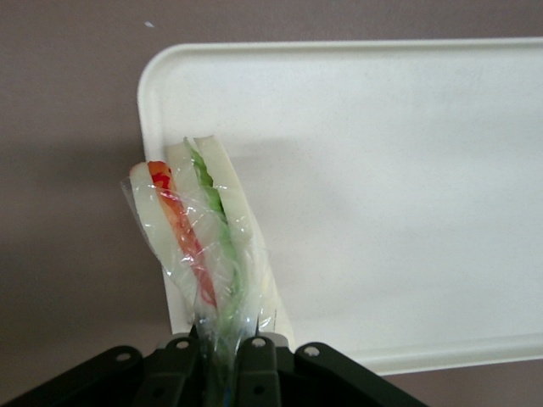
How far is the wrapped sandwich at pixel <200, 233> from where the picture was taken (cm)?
about 14.2 centimeters

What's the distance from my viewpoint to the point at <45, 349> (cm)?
about 26.4 centimeters

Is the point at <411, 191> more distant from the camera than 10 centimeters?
yes

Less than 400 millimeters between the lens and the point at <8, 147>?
yes

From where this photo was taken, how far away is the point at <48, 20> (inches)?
about 7.8 inches

